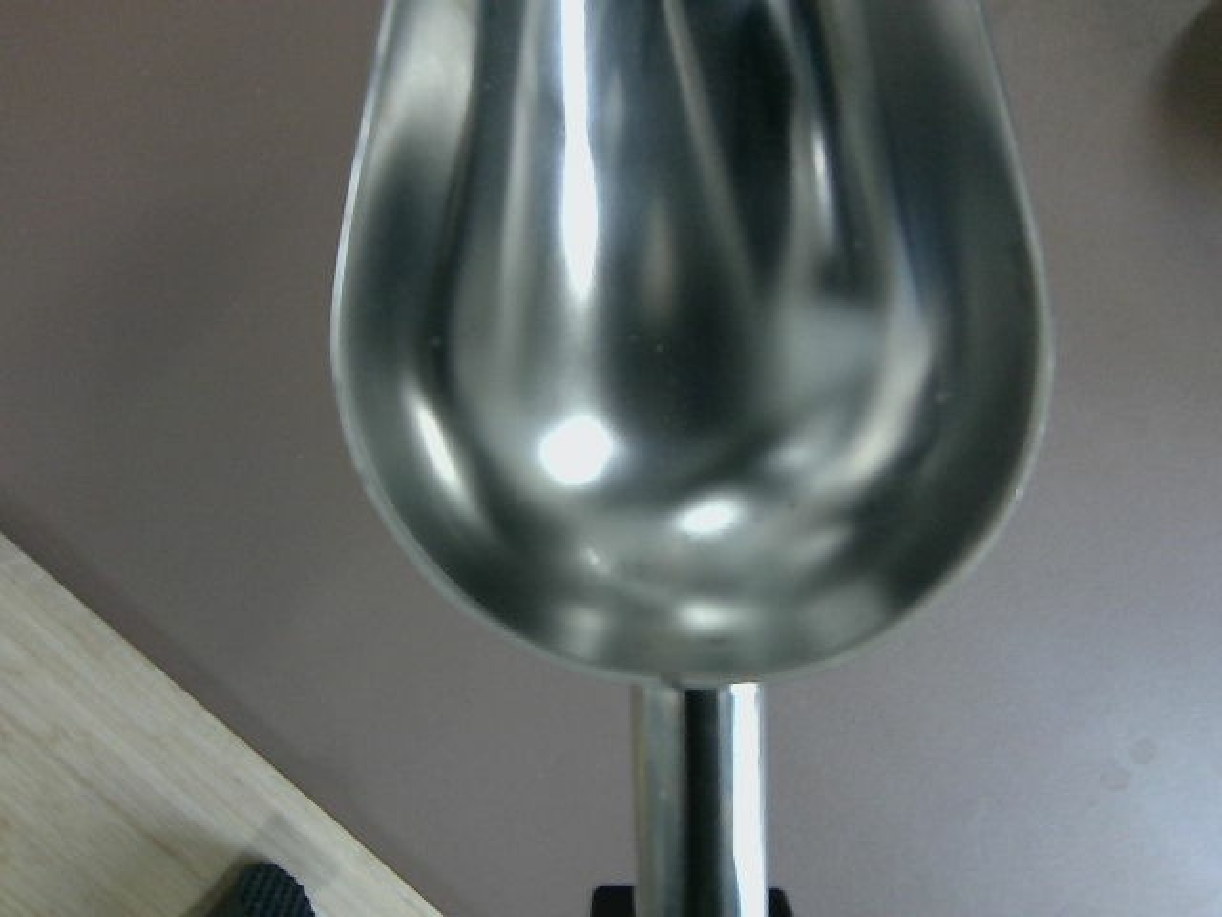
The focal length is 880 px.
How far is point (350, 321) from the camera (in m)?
0.111
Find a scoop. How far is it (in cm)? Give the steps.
Pixel: (690, 333)
Opposite edges: (356, 458), (1028, 458)
Apparent size = 1028 - 356 = 672 px
Physical size: about 9.7 cm
Depth = focal length * physical size / apparent size = 880 * 9.7 / 672 = 12.7 cm
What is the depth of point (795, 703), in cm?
34.5
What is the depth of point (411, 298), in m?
0.113
